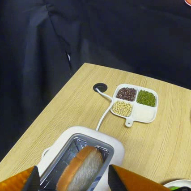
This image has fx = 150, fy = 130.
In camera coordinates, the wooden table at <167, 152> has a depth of 36.5 centimetres.
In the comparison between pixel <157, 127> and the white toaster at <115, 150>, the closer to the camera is the white toaster at <115, 150>.
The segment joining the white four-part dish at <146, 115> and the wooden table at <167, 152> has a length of 15.0 centimetres.
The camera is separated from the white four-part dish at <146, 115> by 45.4 centimetres.
